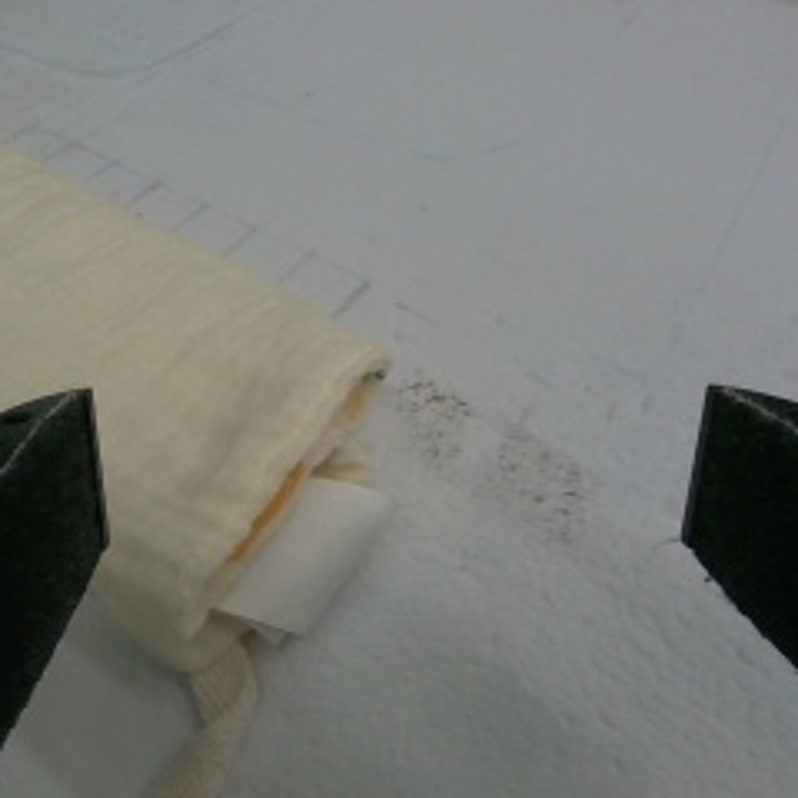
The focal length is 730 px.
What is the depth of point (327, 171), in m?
0.229
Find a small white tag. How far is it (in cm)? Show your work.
Location: (310, 556)
Opposite edges: (257, 628), (360, 485)
Apparent size = √((360 − 257)² + (628 − 485)²) = 176 px
Actual size ≈ 3.4 cm
Distance = focal length × actual size ÷ apparent size = 730 × 3.4 ÷ 176 = 14.1 cm
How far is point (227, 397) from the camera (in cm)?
14.3
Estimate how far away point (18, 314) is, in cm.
15.8
